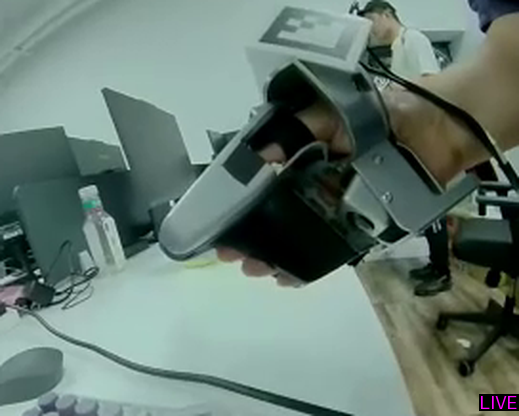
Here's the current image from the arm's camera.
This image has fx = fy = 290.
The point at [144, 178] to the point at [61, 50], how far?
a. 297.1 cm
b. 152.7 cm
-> a
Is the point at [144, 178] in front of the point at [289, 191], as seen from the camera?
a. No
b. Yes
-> a
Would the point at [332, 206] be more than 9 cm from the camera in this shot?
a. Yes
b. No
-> a
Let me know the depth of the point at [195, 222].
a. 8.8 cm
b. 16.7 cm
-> b
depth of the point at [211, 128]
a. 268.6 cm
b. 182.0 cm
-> a
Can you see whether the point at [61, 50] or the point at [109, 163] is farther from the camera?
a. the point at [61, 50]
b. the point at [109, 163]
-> a
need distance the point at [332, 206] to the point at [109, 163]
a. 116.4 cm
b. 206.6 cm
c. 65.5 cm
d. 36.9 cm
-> a
